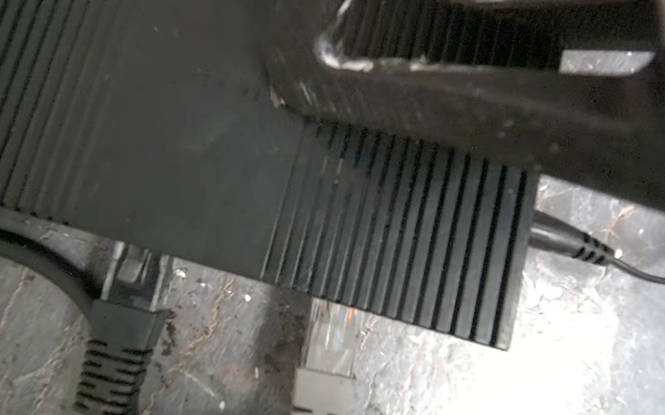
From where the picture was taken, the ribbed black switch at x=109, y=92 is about 88 mm away.
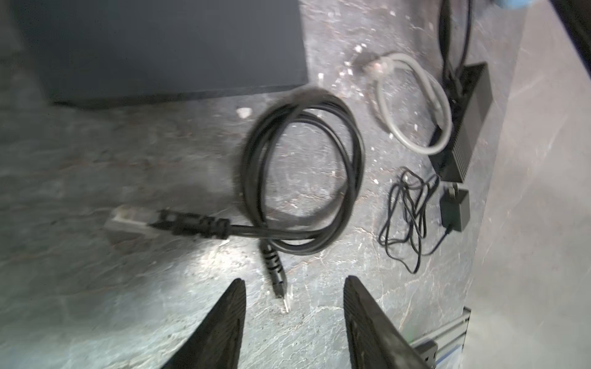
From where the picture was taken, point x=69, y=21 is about 64 mm away.
